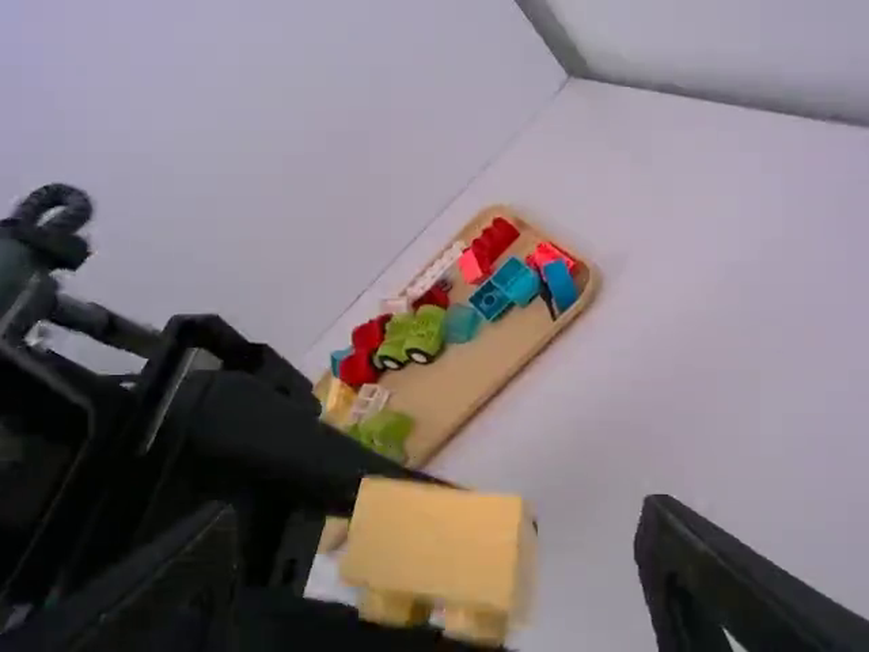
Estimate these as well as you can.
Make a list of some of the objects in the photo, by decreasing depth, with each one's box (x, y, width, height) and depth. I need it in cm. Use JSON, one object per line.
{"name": "white toy block", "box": [405, 240, 61, 59], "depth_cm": 65.9}
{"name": "white toy block", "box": [380, 296, 31, 19], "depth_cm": 65.7}
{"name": "red toy block", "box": [350, 314, 41, 36], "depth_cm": 64.4}
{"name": "red toy block", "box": [338, 350, 42, 40], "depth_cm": 62.0}
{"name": "red toy block", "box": [411, 285, 38, 25], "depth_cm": 60.1}
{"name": "white toy block", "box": [348, 383, 43, 42], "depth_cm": 59.2}
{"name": "green toy car", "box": [373, 314, 42, 55], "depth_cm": 58.8}
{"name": "red toy block", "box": [471, 216, 48, 50], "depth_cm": 58.3}
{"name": "green toy car", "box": [403, 304, 44, 60], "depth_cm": 55.4}
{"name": "red toy block", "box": [458, 247, 34, 38], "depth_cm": 55.1}
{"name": "blue toy block", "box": [445, 303, 36, 41], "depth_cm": 54.0}
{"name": "blue toy block", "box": [468, 278, 44, 44], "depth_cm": 52.2}
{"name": "wooden tray", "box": [319, 205, 280, 346], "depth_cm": 51.6}
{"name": "red toy block", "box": [525, 242, 52, 31], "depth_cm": 50.9}
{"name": "blue toy block", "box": [492, 257, 47, 50], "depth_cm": 50.4}
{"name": "blue toy block", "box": [542, 259, 36, 55], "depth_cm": 44.9}

